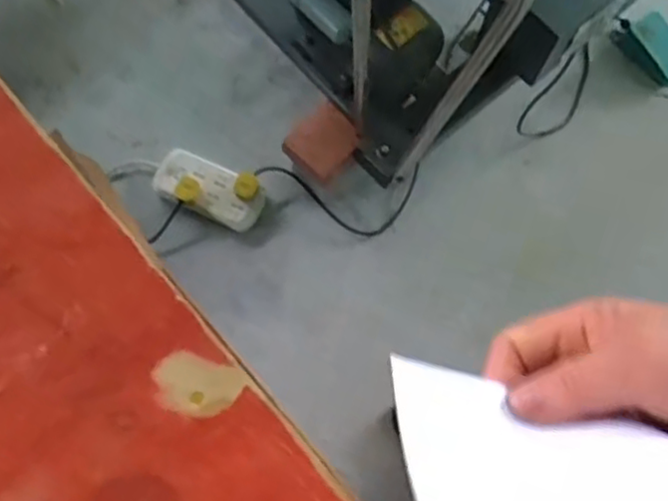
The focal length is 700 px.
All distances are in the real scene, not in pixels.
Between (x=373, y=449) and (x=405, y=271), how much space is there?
0.330 metres

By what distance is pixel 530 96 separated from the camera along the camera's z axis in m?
1.309

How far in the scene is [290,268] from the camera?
1283 millimetres

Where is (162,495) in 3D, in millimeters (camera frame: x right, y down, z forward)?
(-85, 120, 343)

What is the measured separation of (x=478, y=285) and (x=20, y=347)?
1.086 meters

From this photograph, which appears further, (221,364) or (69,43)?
(69,43)

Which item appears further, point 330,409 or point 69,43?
point 69,43

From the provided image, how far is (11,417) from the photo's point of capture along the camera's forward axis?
346 millimetres

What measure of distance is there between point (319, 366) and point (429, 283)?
0.264m

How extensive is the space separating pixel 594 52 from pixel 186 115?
2.674 ft

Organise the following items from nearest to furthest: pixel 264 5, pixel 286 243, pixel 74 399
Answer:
pixel 74 399, pixel 264 5, pixel 286 243

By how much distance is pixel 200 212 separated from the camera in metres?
1.282

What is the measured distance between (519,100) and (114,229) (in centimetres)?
107.5

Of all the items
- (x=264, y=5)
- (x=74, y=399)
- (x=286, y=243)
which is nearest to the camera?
(x=74, y=399)

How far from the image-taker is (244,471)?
34.6 centimetres

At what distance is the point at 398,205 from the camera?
4.311 feet

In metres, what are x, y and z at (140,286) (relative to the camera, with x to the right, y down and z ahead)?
(-0.102, 0.019, 0.367)

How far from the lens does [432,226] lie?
1.335 meters

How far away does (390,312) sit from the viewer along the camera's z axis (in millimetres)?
1289

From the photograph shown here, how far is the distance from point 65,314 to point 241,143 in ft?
3.320

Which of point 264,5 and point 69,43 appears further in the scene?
point 69,43

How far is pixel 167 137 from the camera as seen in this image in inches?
52.96

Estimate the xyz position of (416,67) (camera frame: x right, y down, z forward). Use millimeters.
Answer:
(129, -287, 1091)
